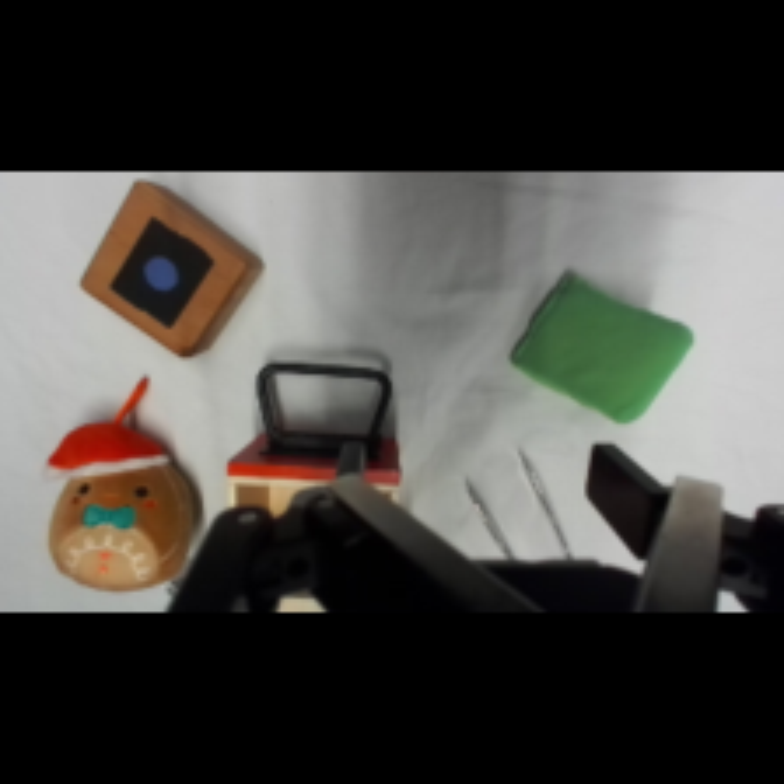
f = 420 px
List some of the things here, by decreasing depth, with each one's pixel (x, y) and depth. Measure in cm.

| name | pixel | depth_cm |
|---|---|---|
| metal tweezers | [495, 530] | 40.3 |
| metal tweezers | [533, 477] | 39.0 |
| gingerbread plush toy | [124, 519] | 32.5 |
| green pouch | [614, 358] | 31.3 |
| wooden block | [166, 267] | 30.4 |
| wooden block | [257, 477] | 29.4 |

